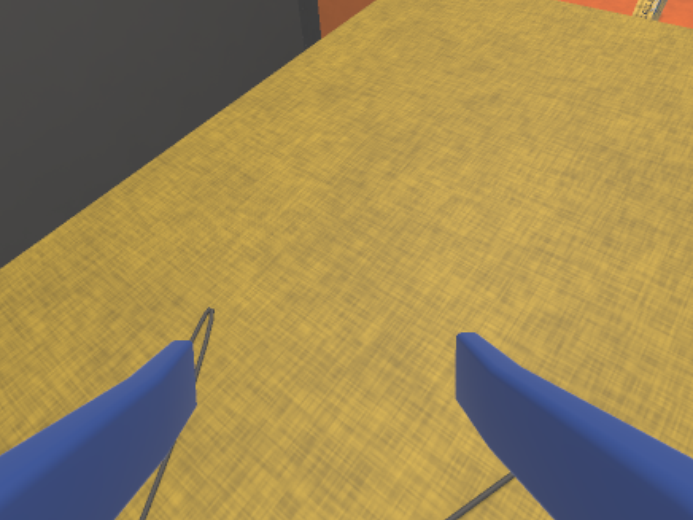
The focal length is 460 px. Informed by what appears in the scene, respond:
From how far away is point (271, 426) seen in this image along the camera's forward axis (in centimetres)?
27.2

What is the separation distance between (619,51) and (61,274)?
1.842 ft

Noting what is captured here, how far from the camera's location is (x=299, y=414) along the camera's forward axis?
0.276m

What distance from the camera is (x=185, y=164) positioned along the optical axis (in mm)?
419

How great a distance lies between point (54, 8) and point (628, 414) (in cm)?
66.4

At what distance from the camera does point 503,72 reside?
475 millimetres

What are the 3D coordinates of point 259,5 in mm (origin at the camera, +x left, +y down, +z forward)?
(143, -417, 748)

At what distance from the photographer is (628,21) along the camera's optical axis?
0.517 meters

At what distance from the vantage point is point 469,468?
25.5 centimetres

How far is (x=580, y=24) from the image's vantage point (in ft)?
1.706

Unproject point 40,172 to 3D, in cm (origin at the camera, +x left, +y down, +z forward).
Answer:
(39.9, -11.4, 58.5)

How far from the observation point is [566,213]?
35.8 cm

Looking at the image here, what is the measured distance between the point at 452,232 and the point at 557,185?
3.88 inches

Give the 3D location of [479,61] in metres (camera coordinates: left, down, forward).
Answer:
(-0.138, -0.208, 0.490)

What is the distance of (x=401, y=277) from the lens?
33.1cm

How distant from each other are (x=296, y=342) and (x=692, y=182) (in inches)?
12.83
